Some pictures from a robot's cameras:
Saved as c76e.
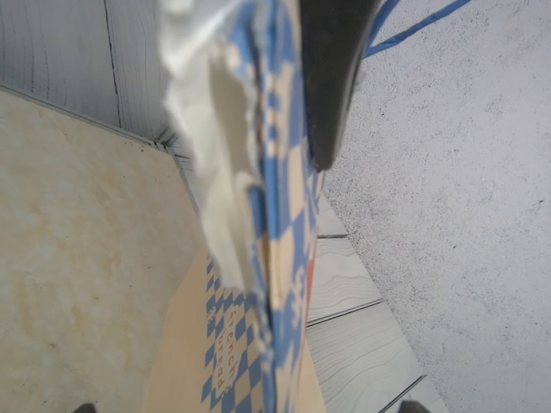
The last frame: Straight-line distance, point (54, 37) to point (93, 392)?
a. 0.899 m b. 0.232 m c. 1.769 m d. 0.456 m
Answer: d
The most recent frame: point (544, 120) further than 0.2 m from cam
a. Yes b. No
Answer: a
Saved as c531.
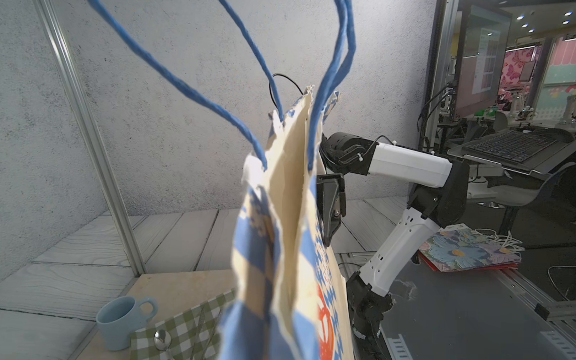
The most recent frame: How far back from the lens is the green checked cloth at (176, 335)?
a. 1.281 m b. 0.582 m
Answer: b
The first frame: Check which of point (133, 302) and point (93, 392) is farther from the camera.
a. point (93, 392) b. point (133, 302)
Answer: b
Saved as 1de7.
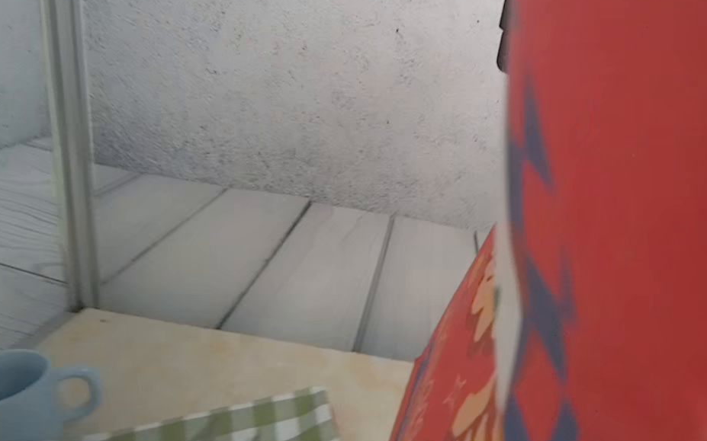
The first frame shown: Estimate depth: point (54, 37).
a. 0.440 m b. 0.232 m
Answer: a
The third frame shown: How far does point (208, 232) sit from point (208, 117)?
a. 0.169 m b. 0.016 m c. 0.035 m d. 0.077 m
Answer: a
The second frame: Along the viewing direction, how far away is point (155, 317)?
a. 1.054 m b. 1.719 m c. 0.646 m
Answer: c
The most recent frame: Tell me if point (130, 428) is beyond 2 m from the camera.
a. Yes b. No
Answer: b
